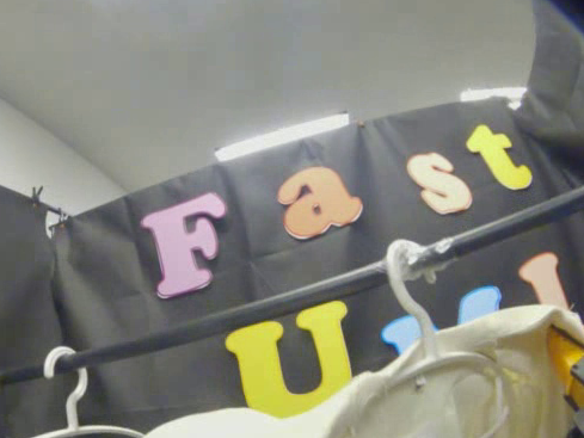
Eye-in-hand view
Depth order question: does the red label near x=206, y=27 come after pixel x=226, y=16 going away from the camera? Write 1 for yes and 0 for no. No red label in view, so I can't say.
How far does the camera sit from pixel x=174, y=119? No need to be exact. 2.5 m
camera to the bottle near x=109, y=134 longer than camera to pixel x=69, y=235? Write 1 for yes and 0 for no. There isn't a bottle in this view.
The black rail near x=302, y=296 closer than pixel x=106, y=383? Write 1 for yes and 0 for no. 1
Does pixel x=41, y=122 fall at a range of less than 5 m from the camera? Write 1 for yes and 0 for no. 1
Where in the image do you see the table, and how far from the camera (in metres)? I can't tell, because I don't see any table.
